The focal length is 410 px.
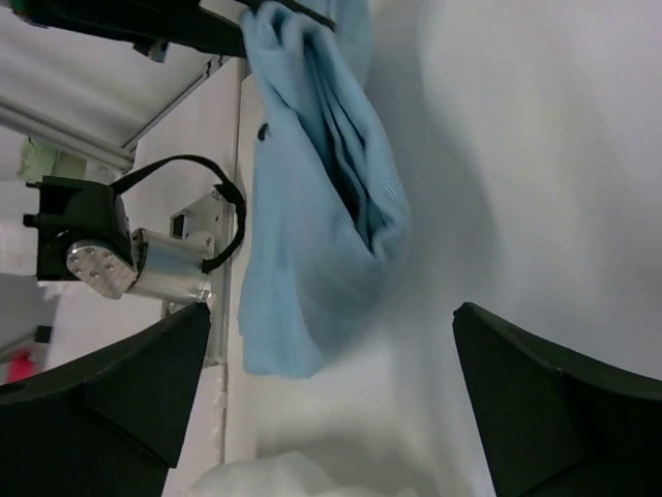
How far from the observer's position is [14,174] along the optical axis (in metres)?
0.76

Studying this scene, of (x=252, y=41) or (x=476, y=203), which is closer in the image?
(x=252, y=41)

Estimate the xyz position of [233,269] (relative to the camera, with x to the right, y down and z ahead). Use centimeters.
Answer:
(-10.9, 1.7, 42.0)

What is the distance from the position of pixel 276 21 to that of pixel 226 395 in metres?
0.32

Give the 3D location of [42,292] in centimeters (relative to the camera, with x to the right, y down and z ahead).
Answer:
(-58.0, 7.6, 78.9)

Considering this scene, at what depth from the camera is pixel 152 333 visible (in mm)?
110

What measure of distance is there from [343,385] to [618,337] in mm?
173

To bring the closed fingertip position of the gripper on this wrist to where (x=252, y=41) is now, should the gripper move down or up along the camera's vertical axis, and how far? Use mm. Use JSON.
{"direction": "up", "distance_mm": 112}

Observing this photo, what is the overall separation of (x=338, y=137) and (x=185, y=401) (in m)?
0.12

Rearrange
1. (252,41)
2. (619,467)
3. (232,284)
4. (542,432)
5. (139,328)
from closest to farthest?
1. (619,467)
2. (542,432)
3. (252,41)
4. (232,284)
5. (139,328)

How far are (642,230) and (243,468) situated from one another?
0.27 m

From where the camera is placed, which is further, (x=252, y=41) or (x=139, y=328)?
(x=139, y=328)

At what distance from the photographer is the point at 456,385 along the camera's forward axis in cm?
24.1

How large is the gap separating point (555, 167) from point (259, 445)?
0.30 metres

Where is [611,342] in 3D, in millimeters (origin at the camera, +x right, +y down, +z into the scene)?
(134, 43, 198)

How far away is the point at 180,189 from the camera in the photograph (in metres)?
0.54

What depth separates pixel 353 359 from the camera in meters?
0.29

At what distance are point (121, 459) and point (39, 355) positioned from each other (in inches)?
32.48

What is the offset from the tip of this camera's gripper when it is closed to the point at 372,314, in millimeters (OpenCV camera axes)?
(27, 22, 144)

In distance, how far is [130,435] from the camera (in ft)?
0.30

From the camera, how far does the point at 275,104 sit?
168 mm

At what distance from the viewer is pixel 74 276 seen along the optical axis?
341mm

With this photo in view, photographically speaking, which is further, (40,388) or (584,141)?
(584,141)

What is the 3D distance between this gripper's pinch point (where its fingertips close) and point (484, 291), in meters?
0.13

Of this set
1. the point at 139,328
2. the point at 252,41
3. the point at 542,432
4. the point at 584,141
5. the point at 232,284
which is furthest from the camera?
the point at 139,328

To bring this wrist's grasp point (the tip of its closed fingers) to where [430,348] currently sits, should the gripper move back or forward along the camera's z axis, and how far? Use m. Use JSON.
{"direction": "forward", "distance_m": 0.109}

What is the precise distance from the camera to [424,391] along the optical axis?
0.25 metres
